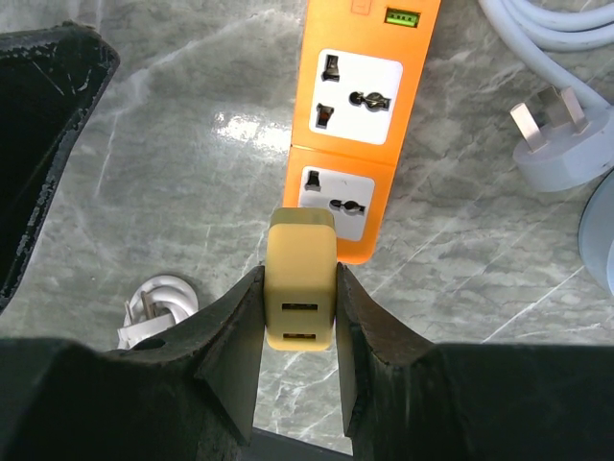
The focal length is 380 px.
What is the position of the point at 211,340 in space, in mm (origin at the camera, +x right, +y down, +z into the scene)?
(-22, 24, 81)

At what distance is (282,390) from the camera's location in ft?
0.968

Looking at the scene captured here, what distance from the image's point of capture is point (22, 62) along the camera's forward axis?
8.6 centimetres

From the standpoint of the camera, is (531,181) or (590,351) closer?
(590,351)

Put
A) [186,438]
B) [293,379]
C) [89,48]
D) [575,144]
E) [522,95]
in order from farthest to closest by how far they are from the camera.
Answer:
[293,379]
[522,95]
[575,144]
[89,48]
[186,438]

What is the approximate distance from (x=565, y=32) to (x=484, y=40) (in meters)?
0.031

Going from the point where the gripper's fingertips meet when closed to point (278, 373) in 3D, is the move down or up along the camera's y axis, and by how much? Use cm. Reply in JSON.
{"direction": "down", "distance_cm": 9.2}

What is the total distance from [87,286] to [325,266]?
0.221 m

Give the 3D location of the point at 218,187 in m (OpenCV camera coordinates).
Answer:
(-0.056, -0.024, 0.220)

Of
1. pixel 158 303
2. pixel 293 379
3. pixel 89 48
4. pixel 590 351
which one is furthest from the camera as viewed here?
pixel 293 379

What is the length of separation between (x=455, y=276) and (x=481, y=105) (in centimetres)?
9.8

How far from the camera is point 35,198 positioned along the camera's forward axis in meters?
0.098

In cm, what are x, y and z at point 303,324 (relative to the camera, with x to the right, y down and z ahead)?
(-0.4, 3.5, 13.7)

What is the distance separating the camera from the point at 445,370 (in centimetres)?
3.4

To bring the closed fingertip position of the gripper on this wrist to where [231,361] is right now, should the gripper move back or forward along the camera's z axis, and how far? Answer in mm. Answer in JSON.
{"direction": "back", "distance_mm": 51}

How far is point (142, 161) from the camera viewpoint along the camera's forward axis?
0.721 feet

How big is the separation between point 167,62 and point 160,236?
107 mm

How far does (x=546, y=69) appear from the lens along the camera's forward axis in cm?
15.0

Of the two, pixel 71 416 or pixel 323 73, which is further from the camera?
pixel 323 73

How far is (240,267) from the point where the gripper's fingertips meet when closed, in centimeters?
10.5

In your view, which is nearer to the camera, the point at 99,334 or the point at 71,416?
the point at 71,416

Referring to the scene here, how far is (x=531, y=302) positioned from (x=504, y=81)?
0.130 m

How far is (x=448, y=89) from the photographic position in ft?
0.580

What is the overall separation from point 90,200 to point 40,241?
60 mm

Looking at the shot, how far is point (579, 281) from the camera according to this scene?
8.38 inches

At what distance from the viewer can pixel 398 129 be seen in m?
0.159

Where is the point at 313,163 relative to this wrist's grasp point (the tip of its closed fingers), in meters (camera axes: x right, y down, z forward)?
(0.005, -0.048, 0.023)
